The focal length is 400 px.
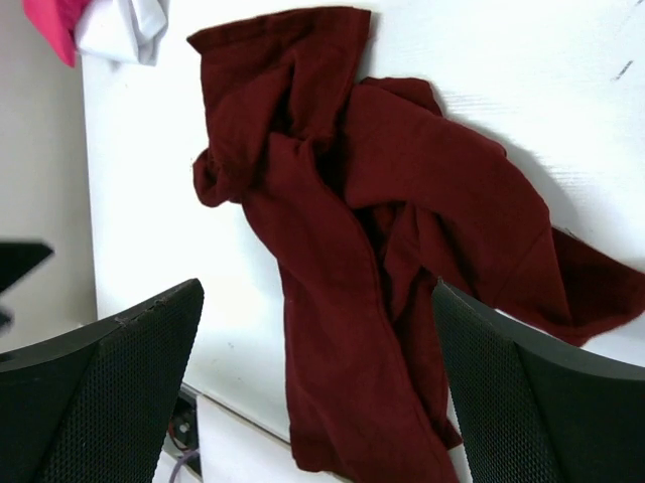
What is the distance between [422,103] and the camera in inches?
11.21

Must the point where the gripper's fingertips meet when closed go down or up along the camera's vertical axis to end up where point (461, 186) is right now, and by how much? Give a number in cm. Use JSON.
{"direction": "up", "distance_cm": 5.1}

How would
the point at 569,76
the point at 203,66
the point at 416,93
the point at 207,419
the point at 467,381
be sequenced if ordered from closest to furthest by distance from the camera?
the point at 467,381 → the point at 569,76 → the point at 416,93 → the point at 203,66 → the point at 207,419

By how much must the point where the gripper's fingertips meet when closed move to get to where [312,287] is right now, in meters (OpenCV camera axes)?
(-0.009, 0.020, 0.165)

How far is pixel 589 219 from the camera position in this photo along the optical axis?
231mm

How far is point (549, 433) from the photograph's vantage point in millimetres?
69

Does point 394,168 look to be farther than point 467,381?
Yes

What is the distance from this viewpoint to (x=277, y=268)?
40.2 centimetres

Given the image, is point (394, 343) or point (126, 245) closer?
point (394, 343)

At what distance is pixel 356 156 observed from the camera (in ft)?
0.993

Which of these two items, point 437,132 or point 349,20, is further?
point 349,20

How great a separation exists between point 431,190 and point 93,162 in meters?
0.634

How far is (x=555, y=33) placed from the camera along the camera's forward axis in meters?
0.233

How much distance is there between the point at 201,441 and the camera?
522 mm

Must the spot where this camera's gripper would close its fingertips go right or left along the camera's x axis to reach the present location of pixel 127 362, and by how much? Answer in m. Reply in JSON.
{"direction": "left", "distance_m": 0.044}

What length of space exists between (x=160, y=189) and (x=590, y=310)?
503 mm

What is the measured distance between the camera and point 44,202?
68.0 cm

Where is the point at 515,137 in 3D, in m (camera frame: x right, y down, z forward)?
(0.118, -0.065, 0.252)

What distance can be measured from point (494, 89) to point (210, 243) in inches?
13.66

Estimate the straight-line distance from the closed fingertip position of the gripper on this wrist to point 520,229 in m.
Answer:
0.140

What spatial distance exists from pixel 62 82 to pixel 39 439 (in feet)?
2.633

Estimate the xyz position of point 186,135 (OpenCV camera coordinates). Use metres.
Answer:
(-0.178, -0.127, 0.484)

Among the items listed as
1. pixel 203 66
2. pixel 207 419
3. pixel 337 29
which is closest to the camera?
pixel 337 29

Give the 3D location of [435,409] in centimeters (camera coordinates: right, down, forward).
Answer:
(7.9, 12.9, 29.7)

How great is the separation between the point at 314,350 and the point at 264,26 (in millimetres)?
297

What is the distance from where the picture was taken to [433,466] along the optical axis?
0.305 meters

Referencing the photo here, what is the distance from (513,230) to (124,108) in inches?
22.55
